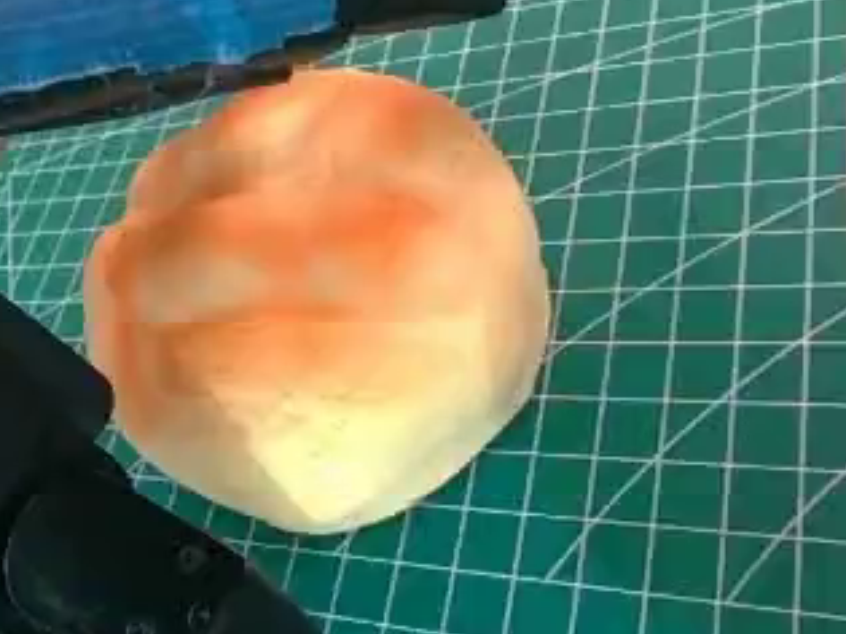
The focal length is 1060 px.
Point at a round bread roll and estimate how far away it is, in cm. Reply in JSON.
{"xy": [315, 291], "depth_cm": 14.6}
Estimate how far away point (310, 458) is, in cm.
14.7
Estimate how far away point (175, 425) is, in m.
0.153
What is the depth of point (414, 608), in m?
0.160
